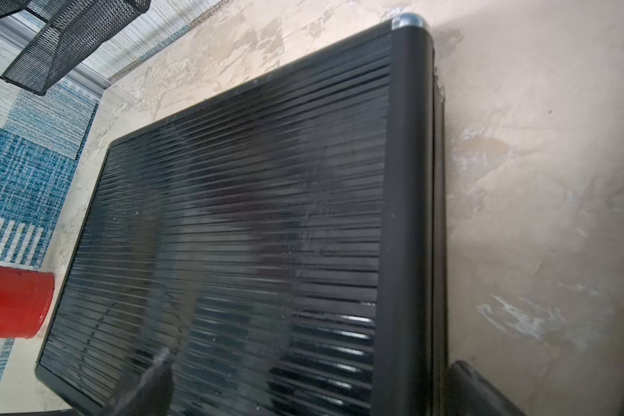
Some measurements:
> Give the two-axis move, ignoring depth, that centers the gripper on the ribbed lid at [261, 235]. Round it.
3cm to the left and 2cm up.
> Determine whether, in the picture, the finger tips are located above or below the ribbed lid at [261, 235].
In the picture, the finger tips are below the ribbed lid at [261, 235].
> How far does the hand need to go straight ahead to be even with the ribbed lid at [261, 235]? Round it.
I'd say 7cm.
